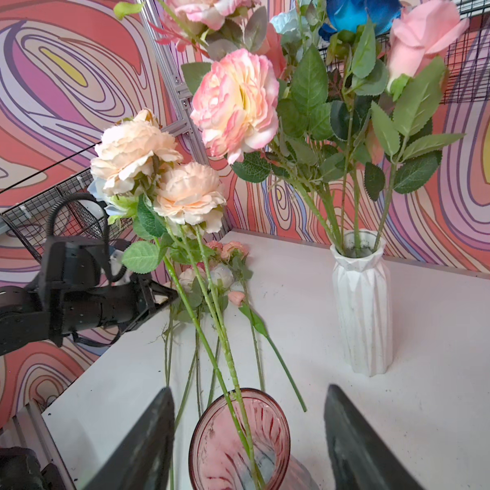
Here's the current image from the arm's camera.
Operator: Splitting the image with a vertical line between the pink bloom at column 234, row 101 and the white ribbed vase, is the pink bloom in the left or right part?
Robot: left
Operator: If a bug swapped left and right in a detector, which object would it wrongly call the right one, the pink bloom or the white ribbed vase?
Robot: the pink bloom
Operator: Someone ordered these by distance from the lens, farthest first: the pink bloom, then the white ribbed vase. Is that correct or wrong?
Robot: wrong
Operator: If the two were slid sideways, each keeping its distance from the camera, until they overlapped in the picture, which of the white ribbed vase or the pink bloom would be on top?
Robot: the pink bloom
